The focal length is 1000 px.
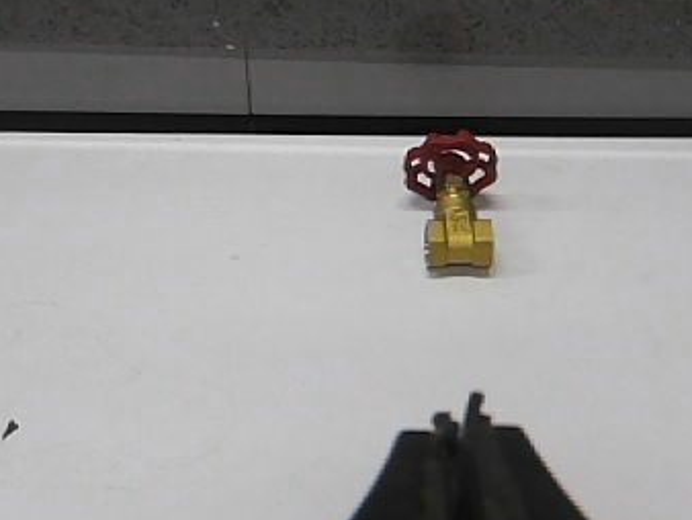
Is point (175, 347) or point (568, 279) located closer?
point (175, 347)

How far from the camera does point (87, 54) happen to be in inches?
23.38

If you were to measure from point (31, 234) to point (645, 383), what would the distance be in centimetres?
32.2

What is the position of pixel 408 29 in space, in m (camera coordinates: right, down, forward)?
(0.036, -0.132, 0.574)

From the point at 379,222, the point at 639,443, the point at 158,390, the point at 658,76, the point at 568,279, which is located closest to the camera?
the point at 639,443

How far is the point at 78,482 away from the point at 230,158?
0.788 ft

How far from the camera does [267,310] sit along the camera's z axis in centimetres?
49.7

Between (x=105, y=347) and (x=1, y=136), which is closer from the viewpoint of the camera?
(x=105, y=347)

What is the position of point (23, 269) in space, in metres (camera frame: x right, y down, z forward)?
(-0.159, 0.005, 0.522)

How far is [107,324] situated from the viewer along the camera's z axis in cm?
49.0

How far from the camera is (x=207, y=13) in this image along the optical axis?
568mm

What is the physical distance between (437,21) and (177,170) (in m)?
0.172

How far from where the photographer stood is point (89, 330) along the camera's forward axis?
1.599 feet

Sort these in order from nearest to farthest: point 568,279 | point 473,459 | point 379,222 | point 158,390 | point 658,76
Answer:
point 473,459 → point 158,390 → point 568,279 → point 379,222 → point 658,76

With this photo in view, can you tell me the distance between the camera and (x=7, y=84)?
2.002 feet

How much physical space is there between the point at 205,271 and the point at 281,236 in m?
0.047

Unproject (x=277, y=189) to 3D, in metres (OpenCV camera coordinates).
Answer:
(-0.039, -0.040, 0.578)

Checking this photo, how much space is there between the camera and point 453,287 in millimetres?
510

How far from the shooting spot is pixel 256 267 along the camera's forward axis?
0.524 meters

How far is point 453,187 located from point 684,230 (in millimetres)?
134

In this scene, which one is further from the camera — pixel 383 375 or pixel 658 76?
pixel 658 76

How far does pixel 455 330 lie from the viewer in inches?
19.14

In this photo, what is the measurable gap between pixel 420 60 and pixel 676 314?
21.4 cm
